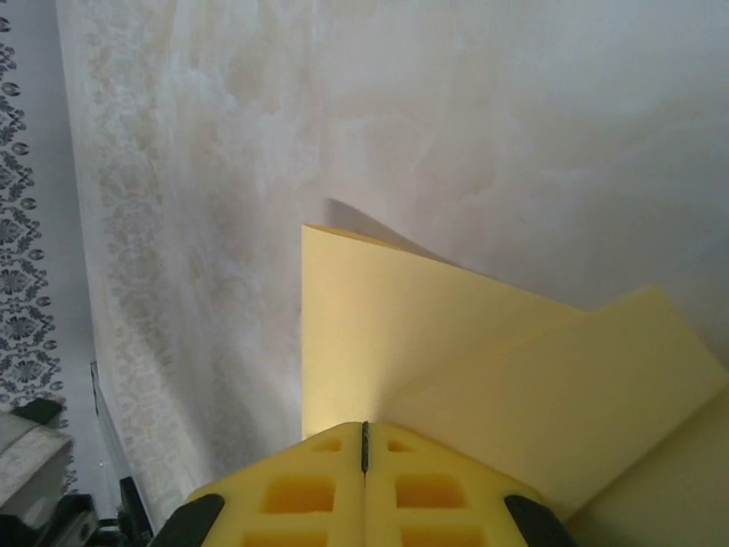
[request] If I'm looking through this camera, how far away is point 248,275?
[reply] 145 mm from the camera.
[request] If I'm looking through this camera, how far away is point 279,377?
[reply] 137 mm from the camera.
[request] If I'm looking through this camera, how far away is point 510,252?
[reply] 68 mm from the camera.
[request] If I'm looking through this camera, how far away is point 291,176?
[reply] 115 mm from the camera.
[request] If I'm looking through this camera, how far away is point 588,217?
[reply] 58 mm from the camera.
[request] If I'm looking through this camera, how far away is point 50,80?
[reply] 471 mm from the camera.
